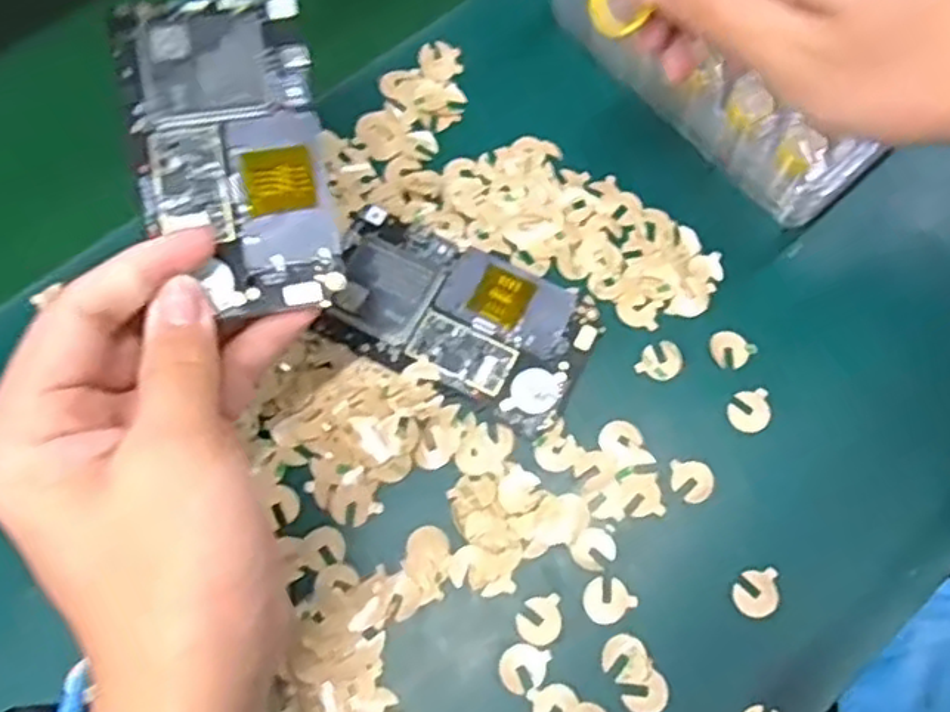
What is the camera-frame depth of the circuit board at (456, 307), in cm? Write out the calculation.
Edge pixels: (341, 256), (579, 371)
True size parallel to the image plane ≈ 11.8 cm
Size in the image = √((579 − 341)² + (371 − 256)²) = 264 px
Focal length ≈ 830 px
Depth = focal length × true size / size in the image = 830 × 11.8 / 264 = 37.1 cm
